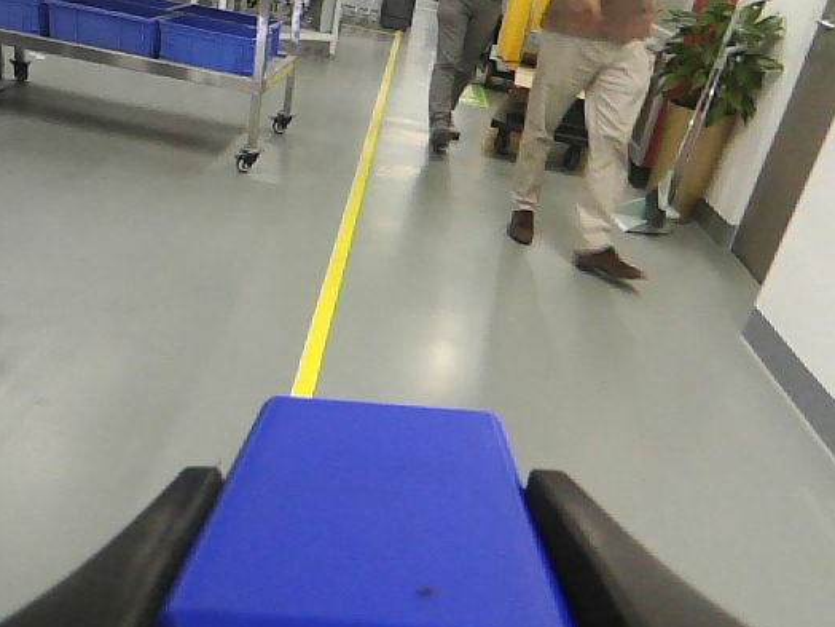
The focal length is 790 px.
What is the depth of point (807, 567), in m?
1.75
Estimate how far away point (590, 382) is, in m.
2.31
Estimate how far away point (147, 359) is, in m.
2.01
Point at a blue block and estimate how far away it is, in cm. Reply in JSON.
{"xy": [370, 587], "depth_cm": 9.3}
